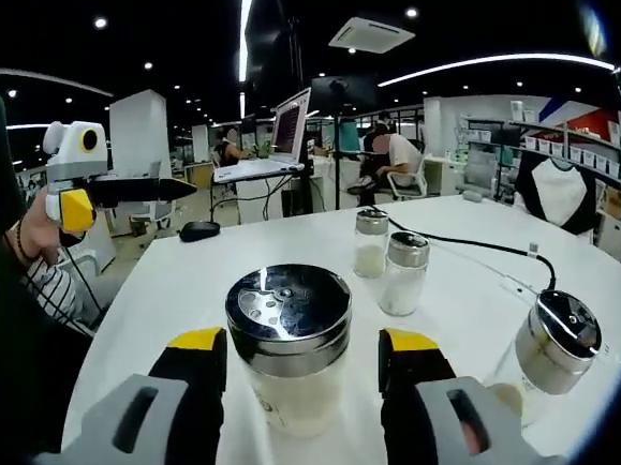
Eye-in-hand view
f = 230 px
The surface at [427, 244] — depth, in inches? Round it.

8 in

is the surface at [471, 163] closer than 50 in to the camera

no

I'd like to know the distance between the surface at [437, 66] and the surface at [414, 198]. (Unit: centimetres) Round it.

299 cm

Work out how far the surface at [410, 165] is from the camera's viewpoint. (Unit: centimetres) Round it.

189 cm

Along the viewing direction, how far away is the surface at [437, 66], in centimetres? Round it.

273 cm

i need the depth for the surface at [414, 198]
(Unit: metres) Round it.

1.99 m

